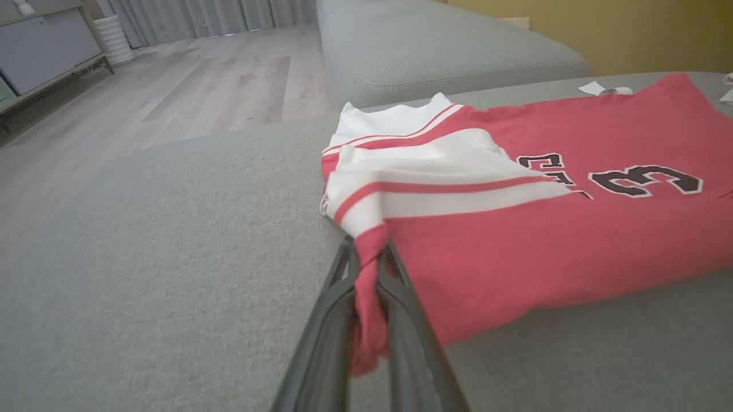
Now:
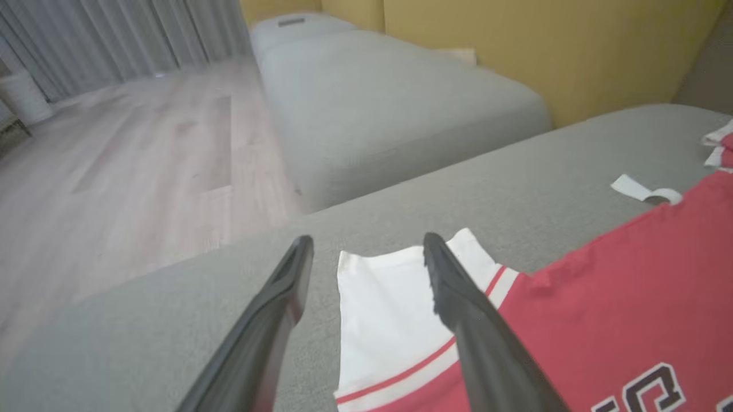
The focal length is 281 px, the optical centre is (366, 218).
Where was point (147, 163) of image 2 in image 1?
[209, 104]
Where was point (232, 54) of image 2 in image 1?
[297, 22]
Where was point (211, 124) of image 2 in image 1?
[269, 79]
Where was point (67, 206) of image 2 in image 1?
[138, 129]
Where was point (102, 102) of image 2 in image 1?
[176, 52]
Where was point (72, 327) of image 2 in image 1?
[149, 151]
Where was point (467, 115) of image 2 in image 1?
[505, 62]
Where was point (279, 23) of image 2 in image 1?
out of view
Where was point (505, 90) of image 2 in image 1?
[549, 48]
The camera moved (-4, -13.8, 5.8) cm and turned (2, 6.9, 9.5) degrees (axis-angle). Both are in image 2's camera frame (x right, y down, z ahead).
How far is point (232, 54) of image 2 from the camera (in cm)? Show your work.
Match in image 1: (297, 22)
Lens distortion: small
With the camera's turn undone = (297, 22) rotated by (-2, -6.9, -9.5) degrees = (230, 45)
Shift in y = 45 - 54 = -9 px, too small to triangulate
Depth by eye: about 296.5 cm
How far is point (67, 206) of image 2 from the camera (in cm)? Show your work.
Match in image 1: (138, 129)
Lens distortion: too large to triangulate
Depth by eye: about 112.1 cm
